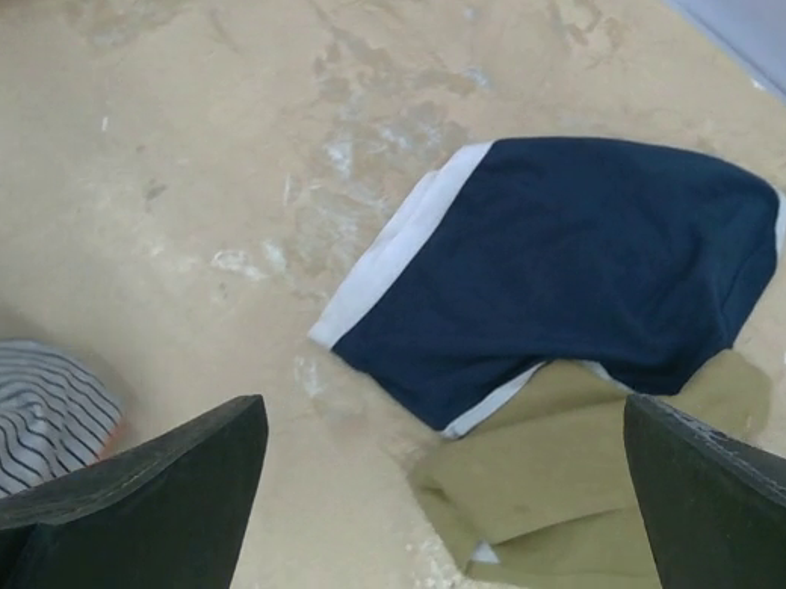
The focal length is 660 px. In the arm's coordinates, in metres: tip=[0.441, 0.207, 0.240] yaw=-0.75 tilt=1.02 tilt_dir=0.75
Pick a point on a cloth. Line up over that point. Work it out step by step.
Cloth: pixel (569, 248)
Spot straight below the gripper: (395, 415)
Offset right in the picture: about 0.100 m
Offset up in the picture: about 0.096 m
Picture right, in the arm's axes = (cos(yaw), sin(yaw)) = (cos(-0.75), sin(-0.75)) = (0.732, -0.682)
Picture up, in the arm's axes = (-sin(yaw), cos(yaw)) = (0.682, 0.732)
Move = offset right * picture right + offset up * picture up = 0.100 * (0.732, -0.682) + 0.096 * (0.682, 0.732) = (0.139, 0.002) m
Goal = tip + move = (0.441, 0.207) + (0.139, 0.002) = (0.580, 0.209) m
Length of the move = sqrt(0.139^2 + 0.002^2) = 0.139 m
Lined up already (within 0.02 m)? 0.139 >= 0.02, so no
